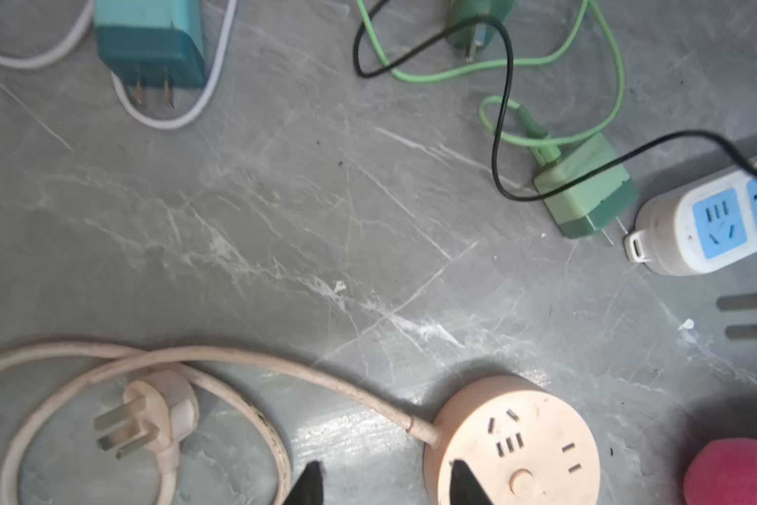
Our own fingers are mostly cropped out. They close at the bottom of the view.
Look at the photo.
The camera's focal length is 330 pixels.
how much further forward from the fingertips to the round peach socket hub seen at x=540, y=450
6.9cm

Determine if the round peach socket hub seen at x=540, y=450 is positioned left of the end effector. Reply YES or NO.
NO

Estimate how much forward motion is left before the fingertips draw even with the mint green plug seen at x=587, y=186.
13.6cm

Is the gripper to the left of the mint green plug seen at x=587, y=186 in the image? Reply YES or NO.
YES

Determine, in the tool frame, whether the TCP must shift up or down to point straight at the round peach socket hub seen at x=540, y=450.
down

